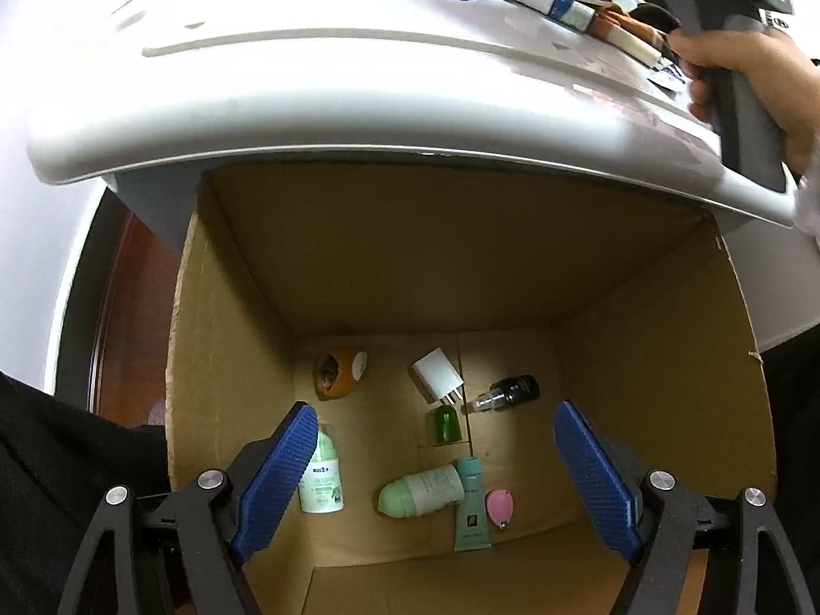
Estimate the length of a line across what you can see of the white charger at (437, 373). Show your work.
True size ≈ 6.7 cm
Endpoints: (425, 356), (457, 402)
Size in pixels = √((457 − 425)² + (402 − 356)²) = 56 px
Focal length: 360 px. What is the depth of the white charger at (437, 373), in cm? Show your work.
Distance = focal length × true size / size in pixels = 360 × 6.7 / 56 = 43.1 cm
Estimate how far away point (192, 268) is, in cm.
13.0
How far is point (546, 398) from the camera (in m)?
0.447
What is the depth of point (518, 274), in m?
0.297
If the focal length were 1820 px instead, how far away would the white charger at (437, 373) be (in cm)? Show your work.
Distance = focal length × true size / size in pixels = 1820 × 6.7 / 56 = 217.8 cm
